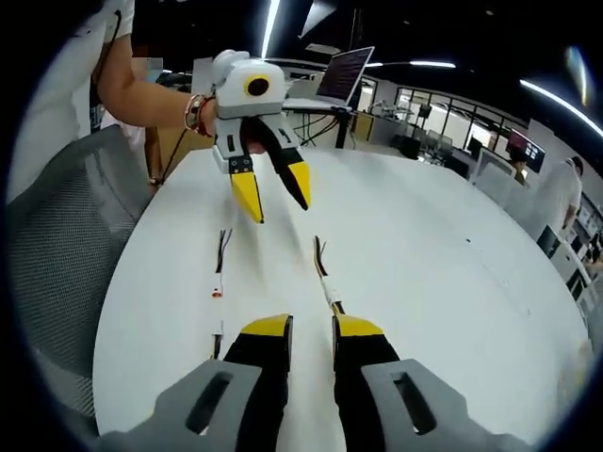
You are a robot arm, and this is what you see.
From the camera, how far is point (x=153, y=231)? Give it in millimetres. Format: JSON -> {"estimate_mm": 223}
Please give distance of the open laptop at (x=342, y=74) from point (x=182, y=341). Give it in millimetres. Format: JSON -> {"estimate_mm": 804}
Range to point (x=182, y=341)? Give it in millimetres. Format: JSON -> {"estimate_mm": 126}
